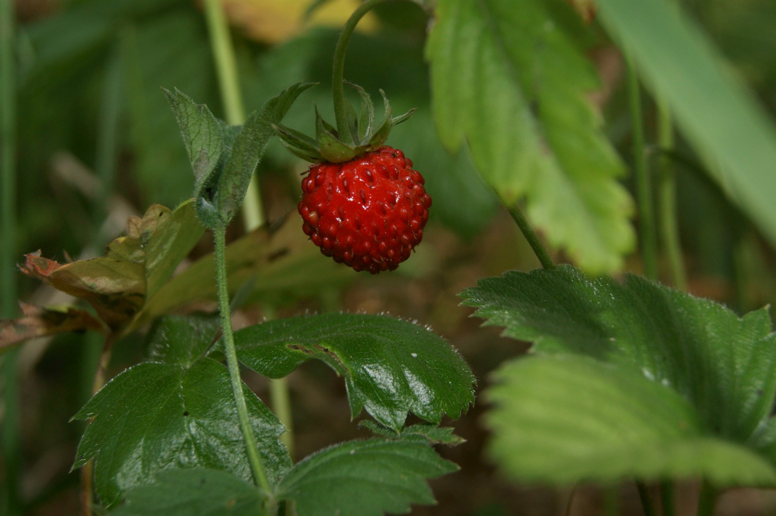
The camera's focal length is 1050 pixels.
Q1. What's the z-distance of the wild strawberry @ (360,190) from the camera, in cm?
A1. Approximately 10.6 cm

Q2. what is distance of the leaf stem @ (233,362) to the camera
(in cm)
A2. Approximately 9.4 cm

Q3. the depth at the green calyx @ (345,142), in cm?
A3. Approximately 10.8 cm

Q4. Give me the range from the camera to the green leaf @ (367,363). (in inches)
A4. Approximately 4.0 in

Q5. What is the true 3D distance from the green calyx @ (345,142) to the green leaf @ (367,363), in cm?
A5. Approximately 2.3 cm

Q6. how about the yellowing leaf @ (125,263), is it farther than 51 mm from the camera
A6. Yes

